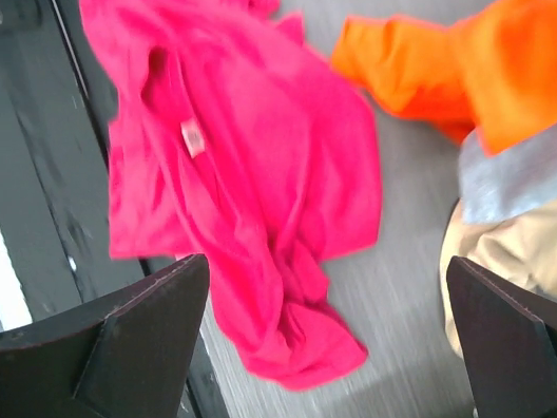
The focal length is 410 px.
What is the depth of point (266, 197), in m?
0.400
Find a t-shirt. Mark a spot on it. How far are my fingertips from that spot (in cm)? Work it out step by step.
Where the fingertips would meet: at (326, 263), depth: about 14.9 cm
T-shirt: at (249, 151), depth: about 39.9 cm
Forward = object depth - fingertip depth = 39.9 - 14.9 = 25.0 cm
Right of the fingertips: about -7.9 cm
Down from the fingertips: about -7.8 cm
Total distance = sqrt(forward^2 + right^2 + down^2) = sqrt(25.0^2 + (-7.9)^2 + (-7.8)^2) = 27.4 cm
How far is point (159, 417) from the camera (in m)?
0.108
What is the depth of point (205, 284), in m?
0.146
